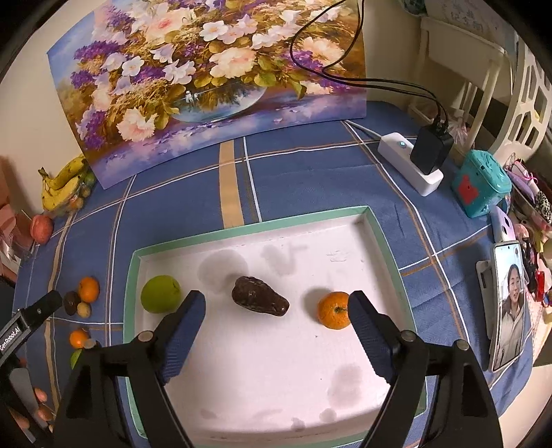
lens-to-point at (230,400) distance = 16 centimeters.
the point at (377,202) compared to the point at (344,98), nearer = The point at (377,202).
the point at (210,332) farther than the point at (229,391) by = 3 centimeters.
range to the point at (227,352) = 18 centimeters.
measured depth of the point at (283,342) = 19 centimeters.
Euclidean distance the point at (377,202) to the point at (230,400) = 29 centimeters.
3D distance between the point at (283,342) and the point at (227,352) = 6 centimeters.
